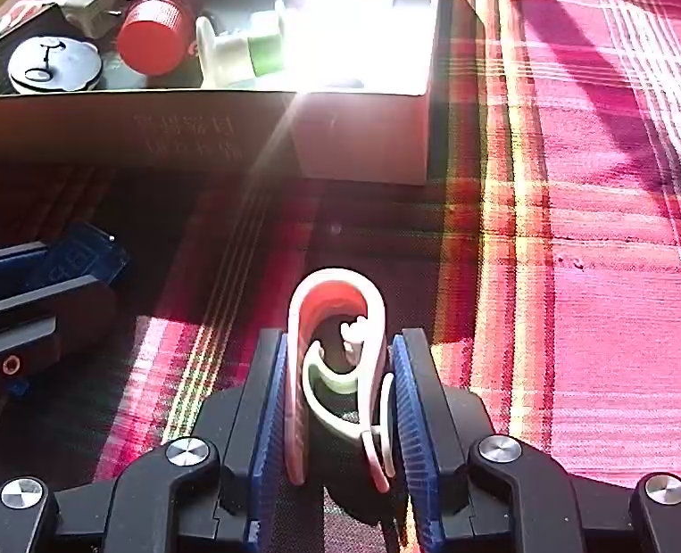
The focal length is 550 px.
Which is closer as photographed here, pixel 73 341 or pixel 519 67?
pixel 73 341

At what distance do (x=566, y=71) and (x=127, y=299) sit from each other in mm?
171

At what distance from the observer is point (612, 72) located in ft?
0.587

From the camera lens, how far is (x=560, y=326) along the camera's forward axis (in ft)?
0.431

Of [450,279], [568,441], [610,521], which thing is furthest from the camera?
[450,279]

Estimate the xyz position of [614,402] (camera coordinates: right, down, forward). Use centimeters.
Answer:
(6.5, 3.2, 11.9)

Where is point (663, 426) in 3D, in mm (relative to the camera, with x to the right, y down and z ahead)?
(77, 39, 113)

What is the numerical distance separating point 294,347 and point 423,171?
0.068 meters

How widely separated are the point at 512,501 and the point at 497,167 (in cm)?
11.4

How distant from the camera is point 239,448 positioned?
0.277ft

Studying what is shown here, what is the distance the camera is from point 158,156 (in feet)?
0.560

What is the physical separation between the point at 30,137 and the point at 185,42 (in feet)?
0.231

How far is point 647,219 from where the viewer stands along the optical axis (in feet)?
0.473

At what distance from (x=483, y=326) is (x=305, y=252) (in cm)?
5.3

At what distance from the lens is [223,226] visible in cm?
16.2

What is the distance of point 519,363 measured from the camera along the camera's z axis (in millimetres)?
128

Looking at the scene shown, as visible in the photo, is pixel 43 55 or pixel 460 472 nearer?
pixel 460 472

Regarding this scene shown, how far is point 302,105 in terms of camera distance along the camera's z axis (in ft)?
0.461

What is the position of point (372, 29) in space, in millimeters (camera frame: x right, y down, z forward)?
(13, -96, 199)

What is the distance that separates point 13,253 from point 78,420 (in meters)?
0.051

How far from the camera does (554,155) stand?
6.34 inches

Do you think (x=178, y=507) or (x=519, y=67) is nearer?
(x=178, y=507)

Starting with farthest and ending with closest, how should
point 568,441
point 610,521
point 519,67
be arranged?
point 519,67 → point 568,441 → point 610,521
